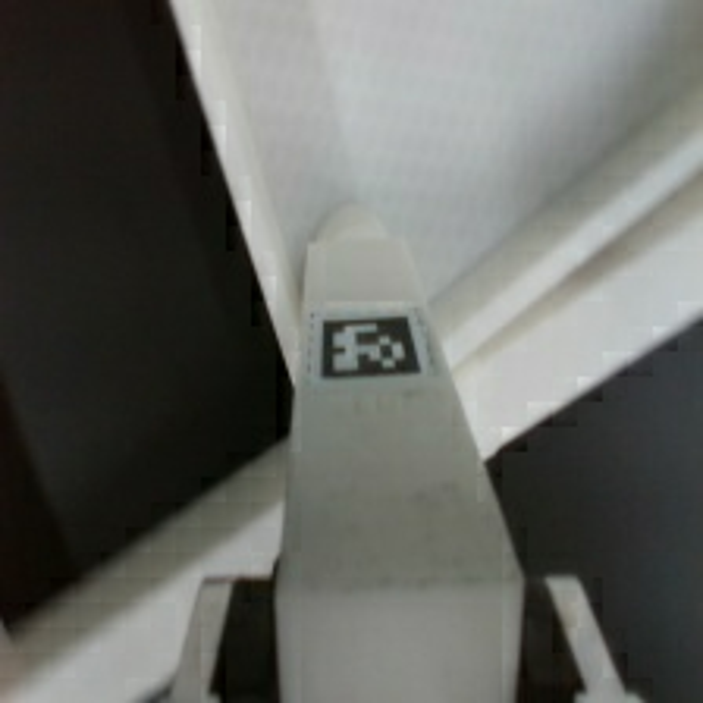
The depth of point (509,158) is 0.19 meters.
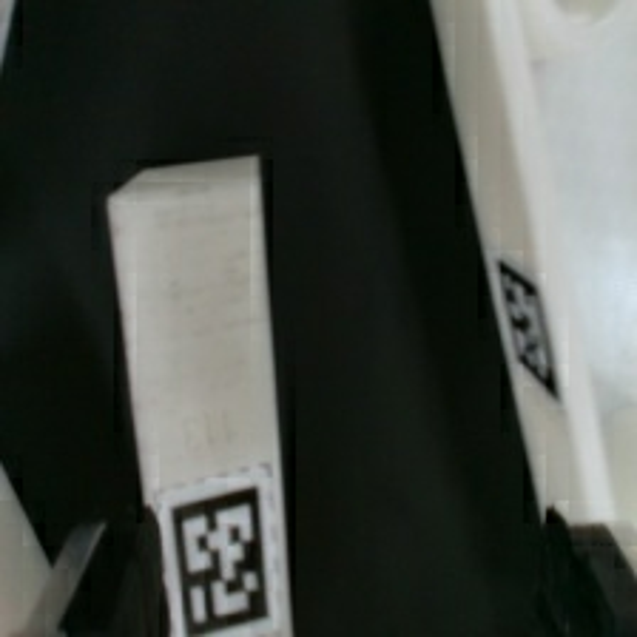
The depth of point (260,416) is 0.10 meters.
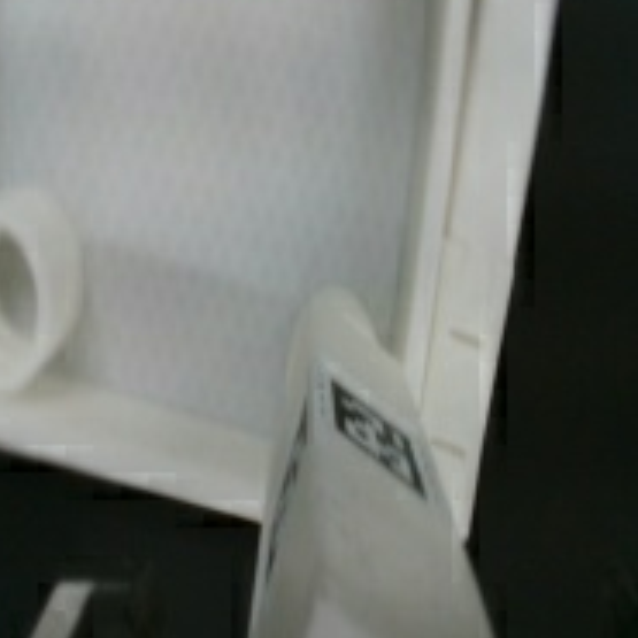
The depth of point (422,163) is 0.17 meters.
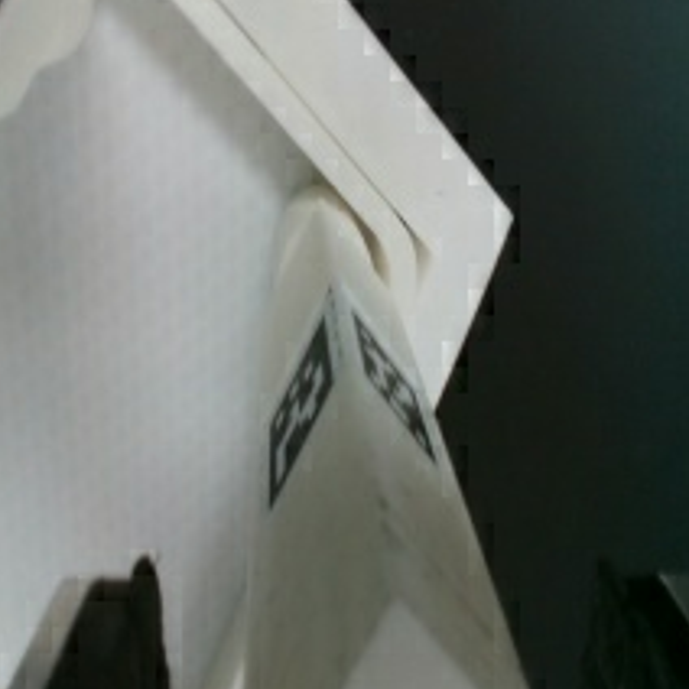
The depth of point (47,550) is 0.20 meters.
